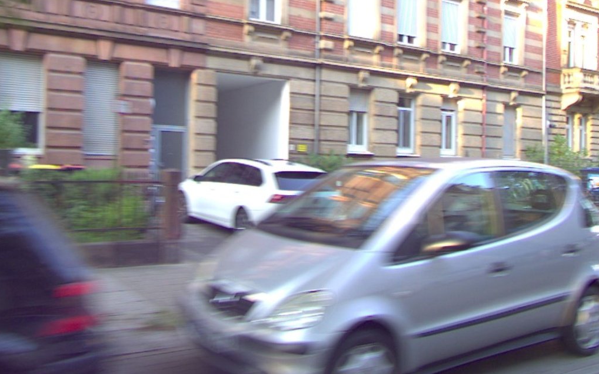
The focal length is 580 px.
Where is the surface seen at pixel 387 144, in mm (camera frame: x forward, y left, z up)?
(19956, -2966, 1401)

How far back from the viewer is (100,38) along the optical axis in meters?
14.2

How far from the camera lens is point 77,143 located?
14.2 meters

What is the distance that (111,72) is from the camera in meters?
14.8

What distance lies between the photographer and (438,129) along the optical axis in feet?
71.3

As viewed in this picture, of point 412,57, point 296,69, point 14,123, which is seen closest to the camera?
point 14,123

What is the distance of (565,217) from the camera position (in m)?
4.97

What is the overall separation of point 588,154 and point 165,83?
66.1ft

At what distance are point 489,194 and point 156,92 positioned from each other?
12662 millimetres

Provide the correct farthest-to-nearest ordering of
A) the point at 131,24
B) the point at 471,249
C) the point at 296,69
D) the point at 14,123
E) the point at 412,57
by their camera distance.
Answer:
the point at 412,57 → the point at 296,69 → the point at 131,24 → the point at 14,123 → the point at 471,249

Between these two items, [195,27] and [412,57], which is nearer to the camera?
[195,27]

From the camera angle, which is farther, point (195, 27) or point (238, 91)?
point (238, 91)

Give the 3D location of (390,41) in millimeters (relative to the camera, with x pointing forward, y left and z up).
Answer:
(19746, -3058, 4752)

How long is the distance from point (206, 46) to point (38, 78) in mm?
4581

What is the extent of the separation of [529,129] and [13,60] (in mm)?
19802

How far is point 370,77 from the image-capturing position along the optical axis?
19.3m

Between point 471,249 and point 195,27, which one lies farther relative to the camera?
point 195,27

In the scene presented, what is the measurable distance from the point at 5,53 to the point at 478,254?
505 inches

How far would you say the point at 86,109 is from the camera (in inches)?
569

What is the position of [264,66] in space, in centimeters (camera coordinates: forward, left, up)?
(1711, 105, 346)

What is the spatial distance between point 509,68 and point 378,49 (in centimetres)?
715

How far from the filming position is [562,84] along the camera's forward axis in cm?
2537

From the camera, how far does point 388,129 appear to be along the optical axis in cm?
1994
